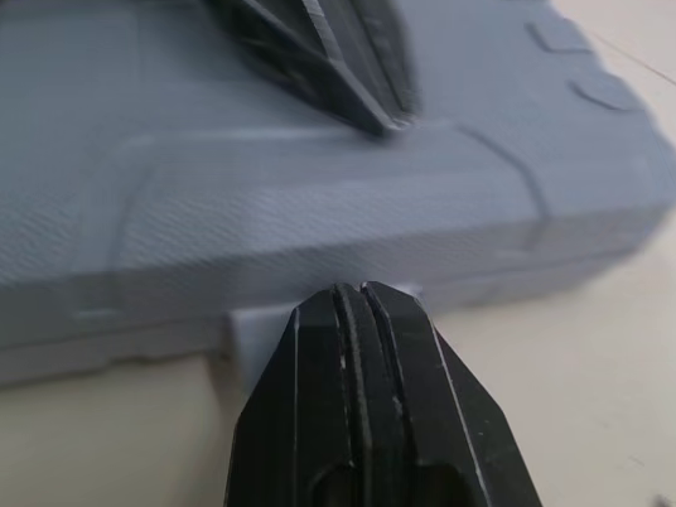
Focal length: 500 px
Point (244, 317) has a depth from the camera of 3.5 inches.
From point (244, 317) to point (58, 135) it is 1.8 inches.
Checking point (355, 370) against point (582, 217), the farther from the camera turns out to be point (582, 217).
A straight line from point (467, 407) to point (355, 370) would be 0.6 inches long.
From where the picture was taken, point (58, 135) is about 3.4 inches away.
